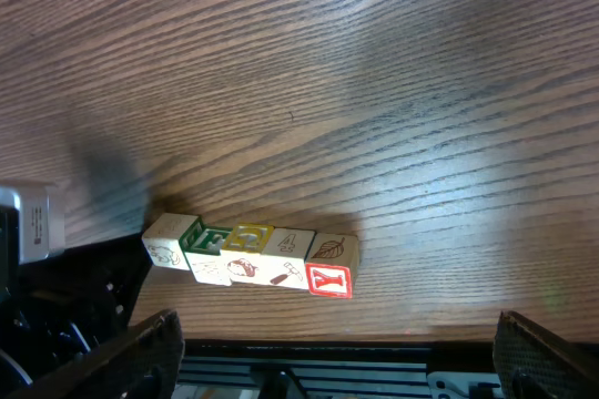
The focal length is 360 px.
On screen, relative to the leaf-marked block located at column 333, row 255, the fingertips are lower.
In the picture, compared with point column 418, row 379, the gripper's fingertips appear higher.
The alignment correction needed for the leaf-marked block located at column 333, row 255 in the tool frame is 3 millimetres left and 60 millimetres down.
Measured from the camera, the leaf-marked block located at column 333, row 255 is 233 millimetres away.
